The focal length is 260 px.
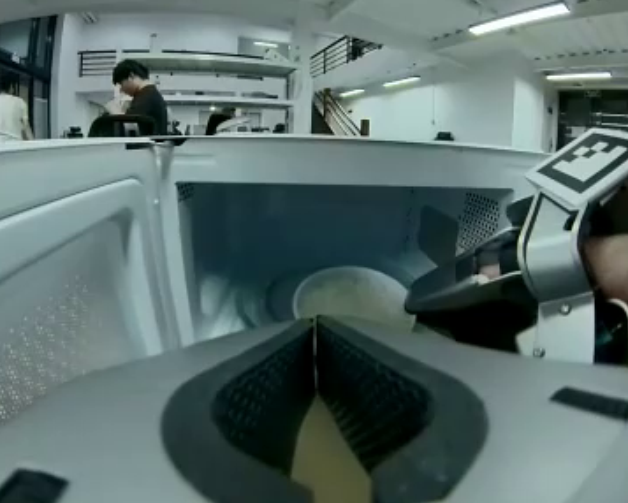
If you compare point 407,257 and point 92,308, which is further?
point 407,257

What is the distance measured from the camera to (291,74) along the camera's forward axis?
2.795 metres

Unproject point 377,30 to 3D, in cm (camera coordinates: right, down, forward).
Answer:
(94.2, -312.0, 290.3)

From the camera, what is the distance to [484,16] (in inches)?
89.69

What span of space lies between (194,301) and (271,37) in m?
5.128

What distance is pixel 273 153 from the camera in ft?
0.586

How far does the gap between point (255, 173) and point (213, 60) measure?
9.249 feet

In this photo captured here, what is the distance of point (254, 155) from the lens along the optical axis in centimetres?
17.9

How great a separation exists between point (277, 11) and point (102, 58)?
4.036 meters

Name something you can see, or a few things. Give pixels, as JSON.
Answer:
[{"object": "bowl", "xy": [349, 294]}]

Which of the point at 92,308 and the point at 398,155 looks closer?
the point at 92,308

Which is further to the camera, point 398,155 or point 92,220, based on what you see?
point 398,155

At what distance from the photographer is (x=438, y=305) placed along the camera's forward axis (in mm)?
183

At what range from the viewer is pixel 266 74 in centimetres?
270.6

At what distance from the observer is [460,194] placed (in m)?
0.284

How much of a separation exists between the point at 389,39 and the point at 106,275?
4.427 meters

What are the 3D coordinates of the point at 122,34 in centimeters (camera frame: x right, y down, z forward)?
(-370.8, -384.7, 323.0)

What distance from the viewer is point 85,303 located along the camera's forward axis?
4.64 inches
